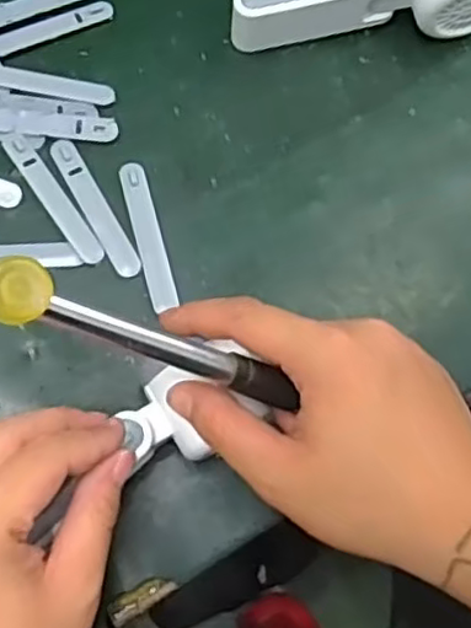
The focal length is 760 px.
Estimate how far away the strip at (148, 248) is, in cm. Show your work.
Edges: (128, 162), (167, 310)
Real size ≈ 8.7 cm
Size in the image = √((167 − 128)² + (310 − 162)²) = 153 px
Distance from the camera = focal length × real size / size in the image = 760 × 8.7 / 153 = 43.2 cm
